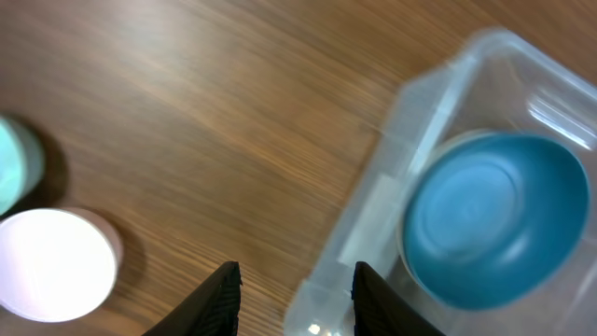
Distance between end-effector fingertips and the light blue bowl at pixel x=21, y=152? about 31.8cm
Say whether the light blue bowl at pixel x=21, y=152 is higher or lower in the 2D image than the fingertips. higher
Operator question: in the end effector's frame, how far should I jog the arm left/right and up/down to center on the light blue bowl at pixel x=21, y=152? left 25.6cm, then down 3.7cm
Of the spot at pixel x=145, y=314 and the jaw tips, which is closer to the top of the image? the jaw tips
